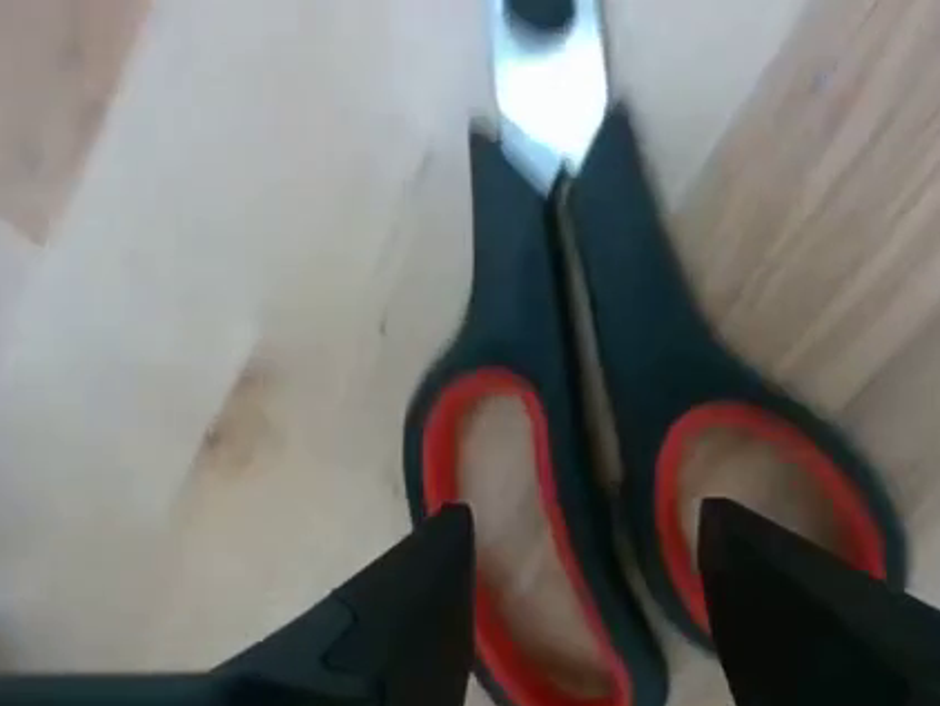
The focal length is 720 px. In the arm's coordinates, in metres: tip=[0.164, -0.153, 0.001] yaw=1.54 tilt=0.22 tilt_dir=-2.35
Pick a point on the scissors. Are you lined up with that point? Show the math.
Scissors: at (566, 446)
Spot straight below the gripper: (591, 509)
Error right in the image ≈ -0.004 m
Error up in the image ≈ 0.011 m
Image right, in the arm's axes = (cos(yaw), sin(yaw)) = (cos(1.54), sin(1.54)) = (0.031, 1.000)
Image up, in the arm's axes = (-sin(yaw), cos(yaw)) = (-1.000, 0.031)
Move = error right × image right + error up × image up = -0.004 × (0.031, 1.000) + 0.011 × (-1.000, 0.031) = (-0.011, -0.004) m
Target = tip + move = (0.164, -0.153) + (-0.011, -0.004) = (0.153, -0.157) m
Length of the move = √((-0.011)² + (-0.004)²) = 0.012 m
Lined up (within 0.02 m)? 0.012 < 0.02, so yes
